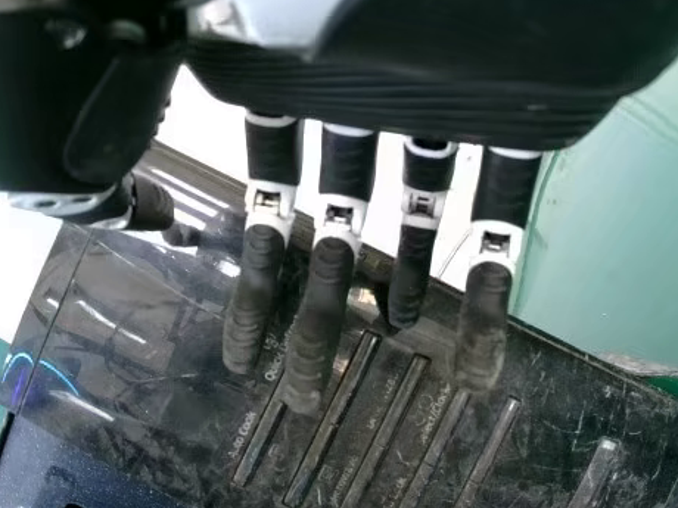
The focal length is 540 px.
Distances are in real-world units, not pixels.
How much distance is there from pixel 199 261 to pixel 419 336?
0.238 feet

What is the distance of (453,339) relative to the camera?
166 mm

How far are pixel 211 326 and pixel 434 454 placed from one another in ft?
0.265

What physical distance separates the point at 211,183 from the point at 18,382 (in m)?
0.097

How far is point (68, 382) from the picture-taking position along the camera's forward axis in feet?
0.530

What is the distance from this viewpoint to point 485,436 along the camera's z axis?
165mm

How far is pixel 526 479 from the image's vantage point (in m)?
0.165

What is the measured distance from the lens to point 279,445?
16.1 cm

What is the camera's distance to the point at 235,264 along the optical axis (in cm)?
16.7

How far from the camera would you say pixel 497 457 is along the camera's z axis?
0.165m

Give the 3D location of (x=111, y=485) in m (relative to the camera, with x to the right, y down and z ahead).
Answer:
(-0.086, 0.086, 0.180)

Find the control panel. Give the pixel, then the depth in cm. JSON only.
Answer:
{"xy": [554, 430], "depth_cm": 16.7}

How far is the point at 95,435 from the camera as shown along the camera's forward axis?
0.527ft

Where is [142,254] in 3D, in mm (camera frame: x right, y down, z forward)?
(-63, 0, 167)

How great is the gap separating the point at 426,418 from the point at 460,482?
25mm

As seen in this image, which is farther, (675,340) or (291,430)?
(675,340)

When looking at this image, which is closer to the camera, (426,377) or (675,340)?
(426,377)
